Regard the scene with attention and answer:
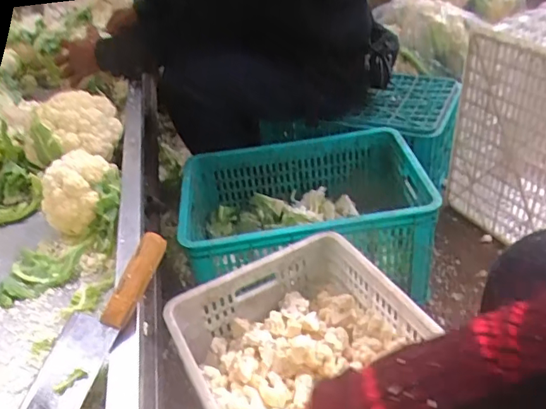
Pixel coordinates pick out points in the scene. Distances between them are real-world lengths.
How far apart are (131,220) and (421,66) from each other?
121.8cm

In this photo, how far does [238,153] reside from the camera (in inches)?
48.02

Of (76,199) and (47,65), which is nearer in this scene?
(76,199)

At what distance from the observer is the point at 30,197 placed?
92.6 cm

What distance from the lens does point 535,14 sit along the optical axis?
3.684 ft

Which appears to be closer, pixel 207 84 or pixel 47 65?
pixel 207 84

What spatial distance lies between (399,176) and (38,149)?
3.196ft

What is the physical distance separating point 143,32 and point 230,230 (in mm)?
526

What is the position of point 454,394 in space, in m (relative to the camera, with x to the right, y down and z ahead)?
(0.113, 0.119, 0.316)

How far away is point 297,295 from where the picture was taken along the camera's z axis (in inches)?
37.59

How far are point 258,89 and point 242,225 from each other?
1.145 ft

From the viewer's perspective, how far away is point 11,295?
2.403 feet

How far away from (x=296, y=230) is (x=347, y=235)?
123 millimetres

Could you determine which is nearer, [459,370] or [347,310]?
[459,370]

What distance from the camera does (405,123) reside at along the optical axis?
1.30 meters

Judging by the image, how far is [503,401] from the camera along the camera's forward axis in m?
0.30

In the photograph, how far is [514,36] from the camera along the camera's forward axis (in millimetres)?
1133

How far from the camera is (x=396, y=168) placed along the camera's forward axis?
1.44 m

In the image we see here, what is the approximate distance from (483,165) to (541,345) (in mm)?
1249

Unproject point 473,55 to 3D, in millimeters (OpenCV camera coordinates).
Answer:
(445, -332, 1125)

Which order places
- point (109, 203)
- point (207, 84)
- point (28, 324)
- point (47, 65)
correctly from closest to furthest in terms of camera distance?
point (28, 324), point (109, 203), point (207, 84), point (47, 65)

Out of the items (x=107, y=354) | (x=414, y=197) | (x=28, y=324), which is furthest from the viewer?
(x=414, y=197)

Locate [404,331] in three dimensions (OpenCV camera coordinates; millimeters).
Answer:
(214, 205, 820)
